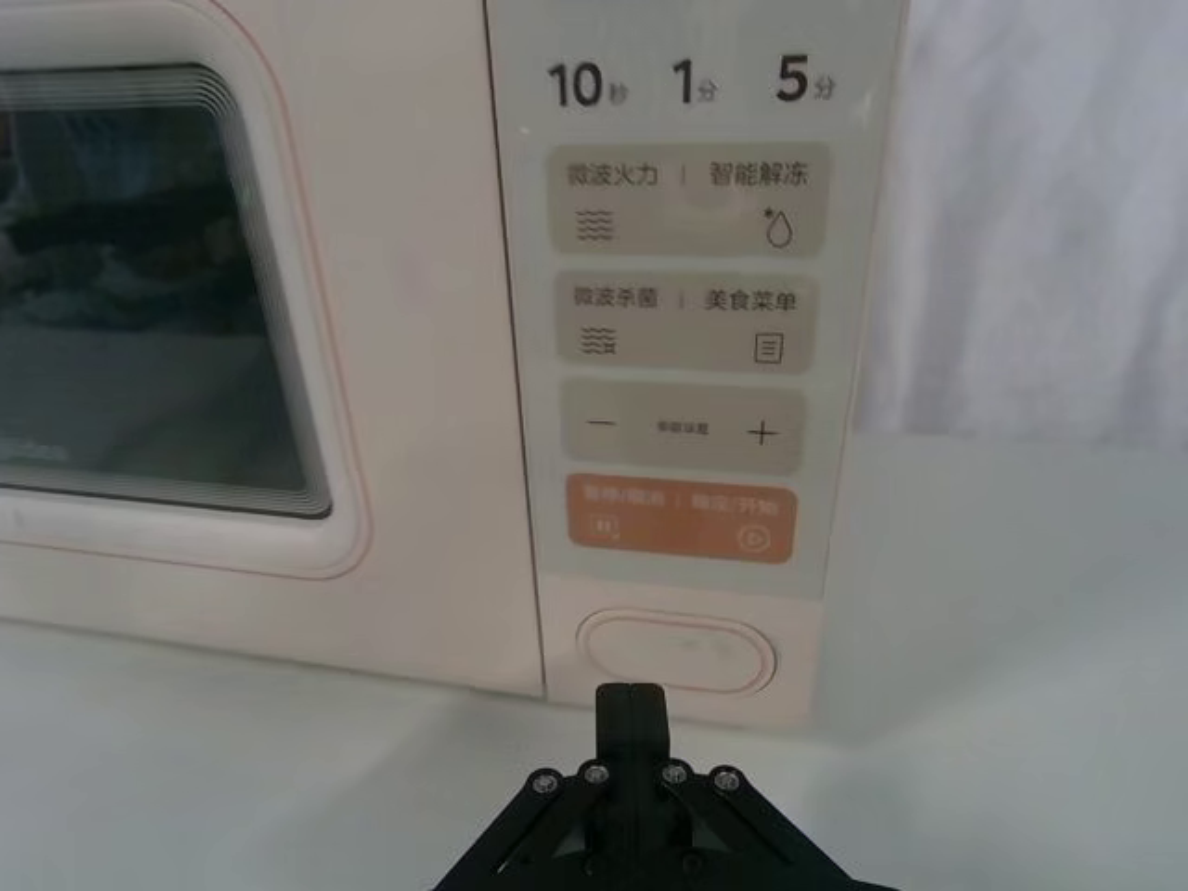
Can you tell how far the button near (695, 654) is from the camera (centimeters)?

21.0 centimeters.

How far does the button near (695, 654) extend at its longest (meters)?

0.057 meters.

